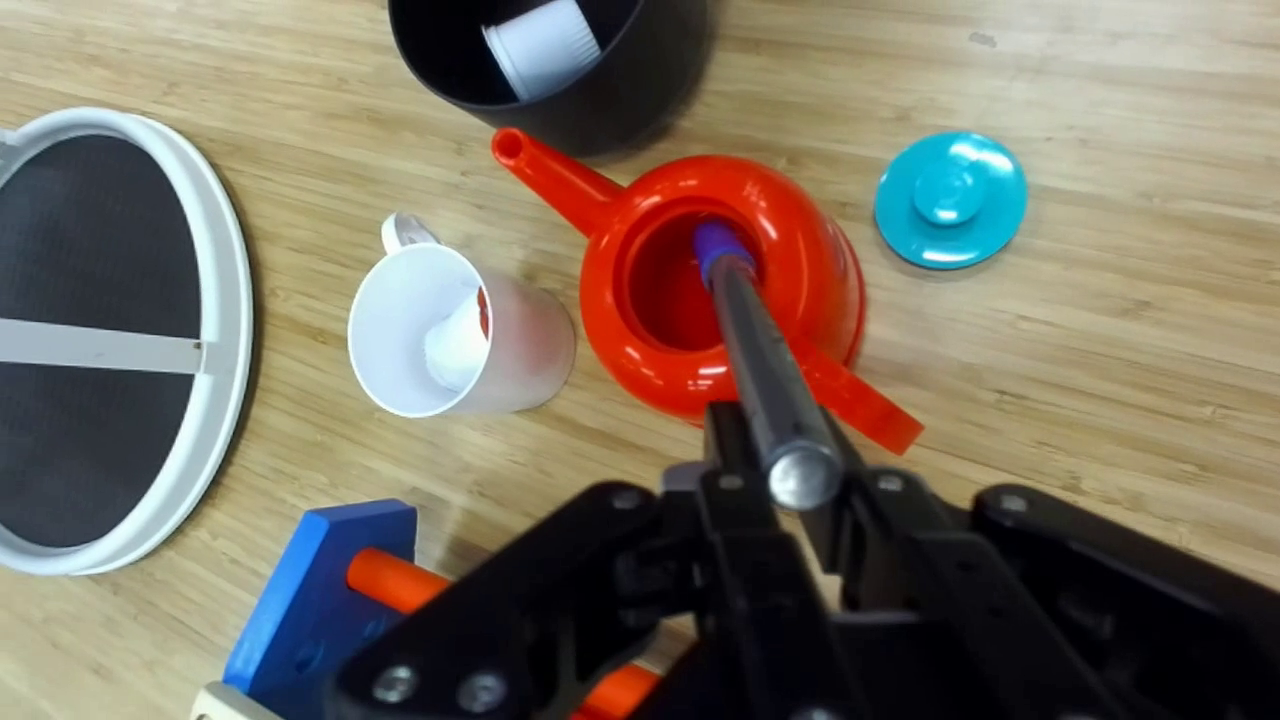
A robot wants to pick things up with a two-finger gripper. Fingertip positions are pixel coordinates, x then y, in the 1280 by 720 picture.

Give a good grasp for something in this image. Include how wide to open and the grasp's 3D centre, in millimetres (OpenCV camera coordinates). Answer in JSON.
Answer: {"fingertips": [[850, 204], [1055, 204]], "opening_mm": 78, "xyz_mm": [127, -66, 304]}

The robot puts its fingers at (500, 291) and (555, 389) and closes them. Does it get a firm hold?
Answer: No

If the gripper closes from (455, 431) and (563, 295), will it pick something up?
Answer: Yes

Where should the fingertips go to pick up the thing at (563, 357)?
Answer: [[485, 432], [533, 266]]

